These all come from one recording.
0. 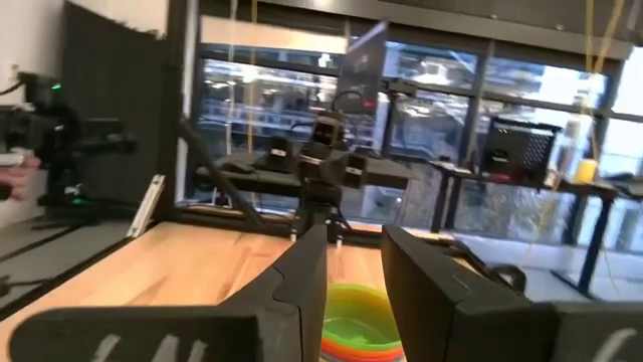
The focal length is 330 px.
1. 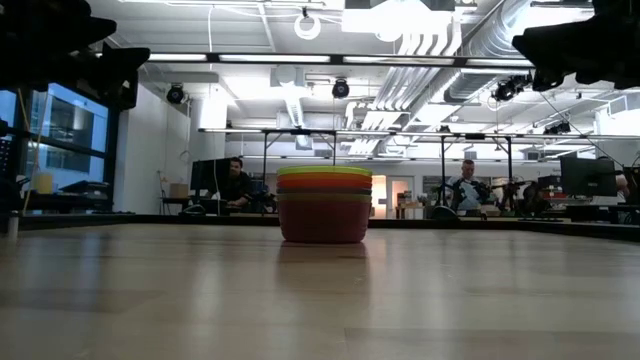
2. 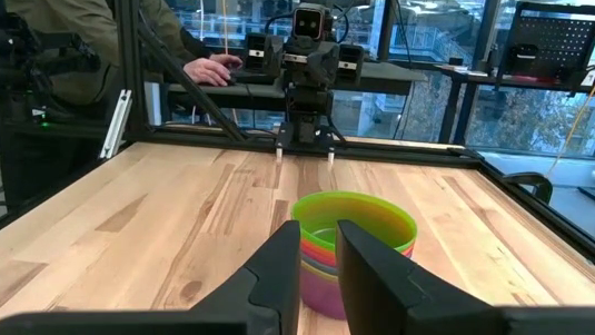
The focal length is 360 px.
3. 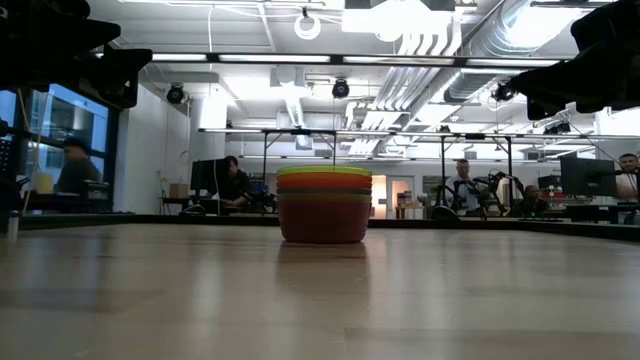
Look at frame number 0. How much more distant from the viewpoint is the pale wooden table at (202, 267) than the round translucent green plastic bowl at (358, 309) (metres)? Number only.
0.18
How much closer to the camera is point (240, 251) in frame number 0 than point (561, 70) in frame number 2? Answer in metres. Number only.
1.50
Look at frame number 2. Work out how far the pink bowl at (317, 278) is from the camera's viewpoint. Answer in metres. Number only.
0.31
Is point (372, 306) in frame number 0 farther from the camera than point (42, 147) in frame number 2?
No.
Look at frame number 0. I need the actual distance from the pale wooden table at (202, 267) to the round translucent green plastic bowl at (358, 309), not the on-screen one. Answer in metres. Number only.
0.31
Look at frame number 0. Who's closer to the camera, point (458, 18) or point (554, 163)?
point (554, 163)
